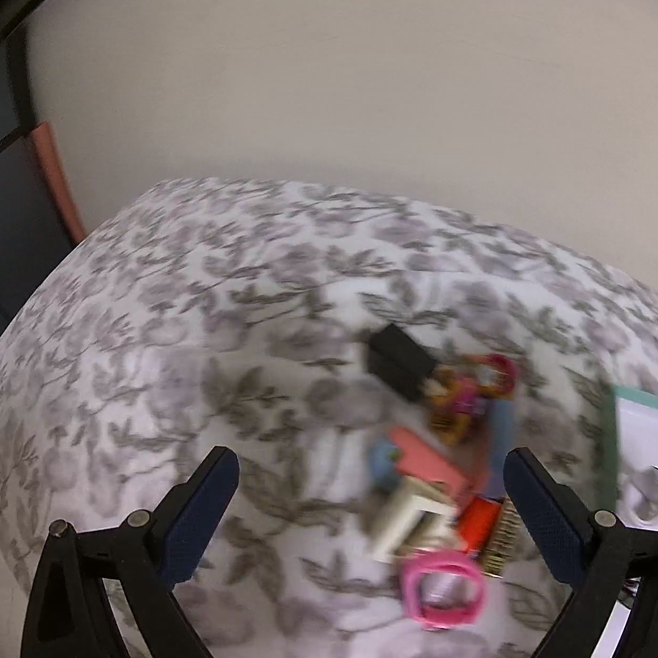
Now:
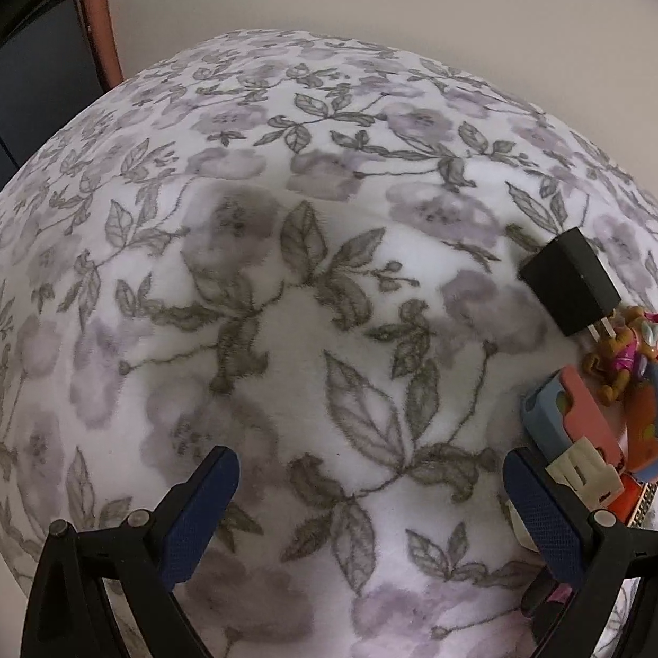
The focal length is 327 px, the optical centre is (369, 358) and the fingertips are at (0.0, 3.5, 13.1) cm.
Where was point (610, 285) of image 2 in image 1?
[424, 355]
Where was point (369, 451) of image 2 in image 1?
[268, 509]
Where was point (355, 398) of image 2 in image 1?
[255, 479]
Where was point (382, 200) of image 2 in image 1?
[263, 342]
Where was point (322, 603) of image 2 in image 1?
[255, 612]
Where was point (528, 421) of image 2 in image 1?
[375, 474]
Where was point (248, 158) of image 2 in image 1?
[177, 325]
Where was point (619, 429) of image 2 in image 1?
[471, 461]
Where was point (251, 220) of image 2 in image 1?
[183, 375]
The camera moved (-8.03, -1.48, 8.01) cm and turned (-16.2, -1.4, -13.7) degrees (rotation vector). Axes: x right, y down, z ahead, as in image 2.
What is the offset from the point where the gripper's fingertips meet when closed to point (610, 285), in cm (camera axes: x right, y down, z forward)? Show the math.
Match in image 1: (424, 355)
Lens distortion: too large to triangulate
Depth by eye ≈ 14.1 cm
Right of the camera ≈ 13.3 cm
Down from the camera ≈ -4.1 cm
From the fingertips = (right, down, depth) - fingertips = (13.3, -4.1, 14.1) - (0.0, 3.5, 13.1) = (13.3, -7.6, 1.0) cm
Between the fingers? no
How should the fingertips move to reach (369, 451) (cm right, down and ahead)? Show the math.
Match in image 1: (268, 509)
Lens distortion: too large to triangulate
Depth by eye ≈ 14.0 cm
Right of the camera = (x - centre x) × depth / focal length = (369 - 369) × 14.0 / 327 = 0.0 cm
Down from the camera = (y - centre y) × depth / focal length = (451 - 358) × 14.0 / 327 = 4.0 cm
From the fingertips = (right, down, depth) - fingertips = (0.0, 4.0, 14.0) - (0.0, 3.5, 13.1) = (0.0, 0.5, 0.9) cm
Between the fingers? maybe
